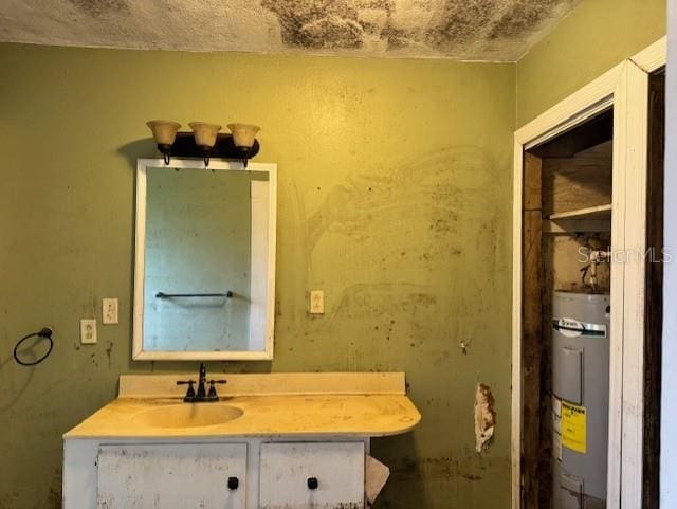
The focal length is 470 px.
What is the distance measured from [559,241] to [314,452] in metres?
1.44

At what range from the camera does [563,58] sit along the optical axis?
180 cm

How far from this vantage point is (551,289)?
217 cm

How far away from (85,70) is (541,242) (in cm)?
222

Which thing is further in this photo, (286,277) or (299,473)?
(286,277)

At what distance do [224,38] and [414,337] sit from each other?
1.58 metres

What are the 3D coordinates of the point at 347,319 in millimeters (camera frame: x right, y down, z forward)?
(42, 301, 2189)

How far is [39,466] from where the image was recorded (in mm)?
2057

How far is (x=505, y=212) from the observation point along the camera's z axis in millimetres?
2230

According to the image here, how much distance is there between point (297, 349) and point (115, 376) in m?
0.82

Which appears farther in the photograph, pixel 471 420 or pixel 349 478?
pixel 471 420

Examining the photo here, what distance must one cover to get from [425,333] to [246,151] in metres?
1.17

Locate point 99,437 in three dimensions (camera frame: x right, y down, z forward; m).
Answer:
(-0.82, 0.63, 1.62)

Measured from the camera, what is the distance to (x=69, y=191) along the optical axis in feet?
6.89

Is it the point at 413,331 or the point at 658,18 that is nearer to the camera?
the point at 658,18

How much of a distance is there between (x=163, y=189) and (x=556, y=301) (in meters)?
1.82

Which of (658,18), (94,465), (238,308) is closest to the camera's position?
(658,18)

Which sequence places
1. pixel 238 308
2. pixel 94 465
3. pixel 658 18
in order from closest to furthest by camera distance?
pixel 658 18 → pixel 94 465 → pixel 238 308

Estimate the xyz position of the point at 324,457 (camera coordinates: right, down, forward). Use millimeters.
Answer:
(-51, 731, 1690)

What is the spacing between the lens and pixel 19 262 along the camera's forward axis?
6.81ft

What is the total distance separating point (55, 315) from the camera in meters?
2.09

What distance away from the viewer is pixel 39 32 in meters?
1.98

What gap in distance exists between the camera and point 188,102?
7.04ft
